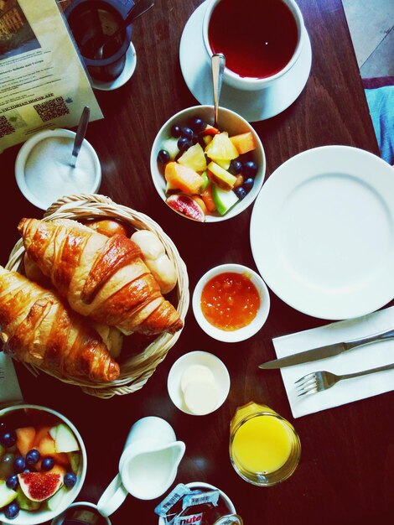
the white milk jug distance from lens: 85.4 cm
the small fruit bowl at (x=207, y=163) z-depth: 86.0 cm
the drinking glass at (x=262, y=445) or the croissant at (x=99, y=276) farther away: The drinking glass
the white ceramic fruit bowl at (x=223, y=125) depth estimate: 86.6 cm
